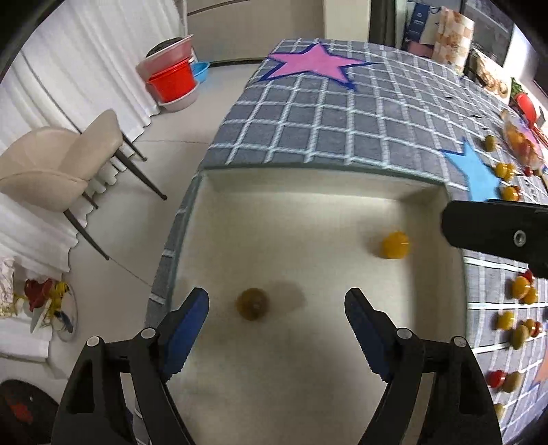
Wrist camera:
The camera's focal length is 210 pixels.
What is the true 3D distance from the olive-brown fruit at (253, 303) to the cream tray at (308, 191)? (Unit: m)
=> around 0.102 metres
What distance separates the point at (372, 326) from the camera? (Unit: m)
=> around 0.075 metres
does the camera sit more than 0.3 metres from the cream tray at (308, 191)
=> no
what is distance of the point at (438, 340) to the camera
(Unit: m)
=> around 0.113 metres
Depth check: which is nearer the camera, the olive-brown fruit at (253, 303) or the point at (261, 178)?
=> the olive-brown fruit at (253, 303)
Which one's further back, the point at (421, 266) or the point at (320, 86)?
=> the point at (320, 86)
